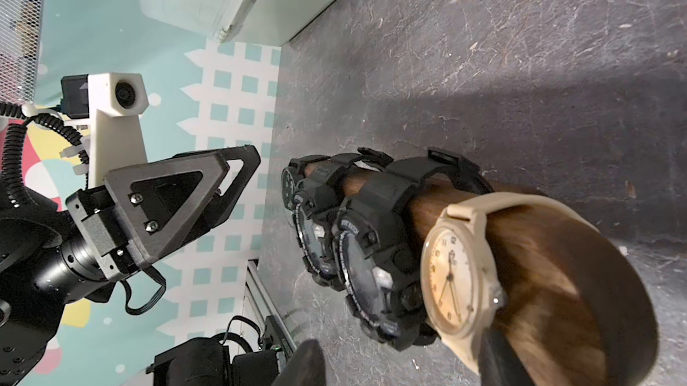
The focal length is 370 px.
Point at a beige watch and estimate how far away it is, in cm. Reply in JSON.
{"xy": [461, 288], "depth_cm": 10.0}
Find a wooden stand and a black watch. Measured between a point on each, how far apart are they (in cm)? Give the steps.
Wooden stand: at (577, 321), depth ≈ 8.5 cm
Black watch: at (317, 193), depth ≈ 18.8 cm
Difference across the image ≈ 8.3 cm
Depth difference = 18.8 - 8.5 = 10.3 cm
Total distance = √(difference across the image² + depth difference²) = √(8.3² + 10.3²) = 13.2 cm
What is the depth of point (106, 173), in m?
0.263
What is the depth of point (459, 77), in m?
0.262
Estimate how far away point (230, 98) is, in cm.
73.5
